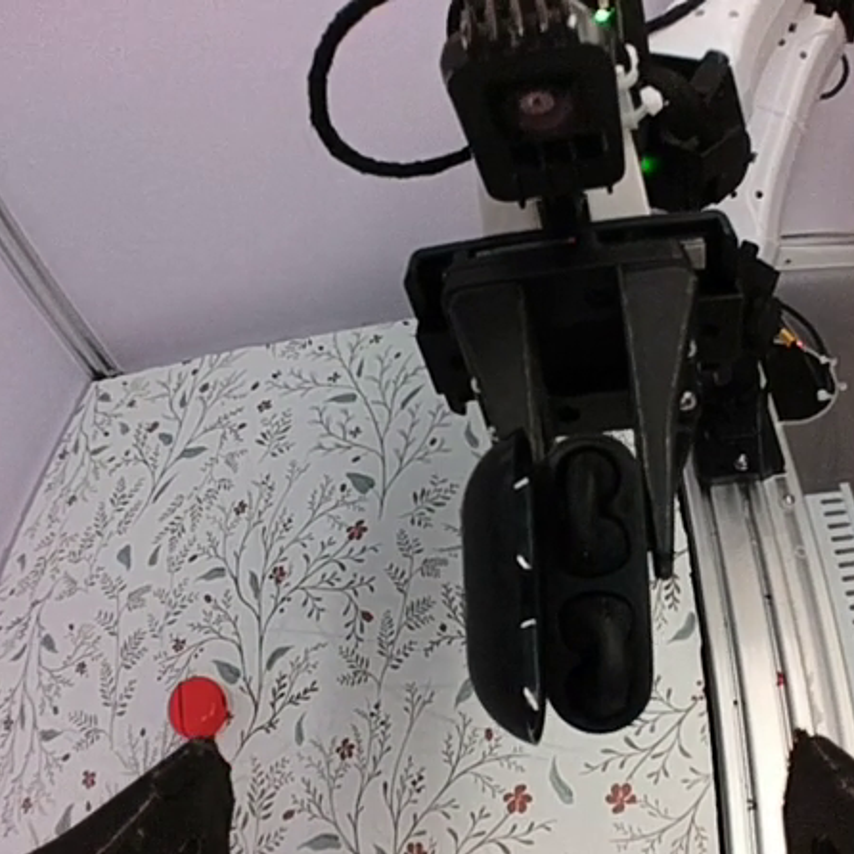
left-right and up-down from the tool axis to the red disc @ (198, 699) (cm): 23.0 left, 26.3 down
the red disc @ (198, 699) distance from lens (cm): 42.5
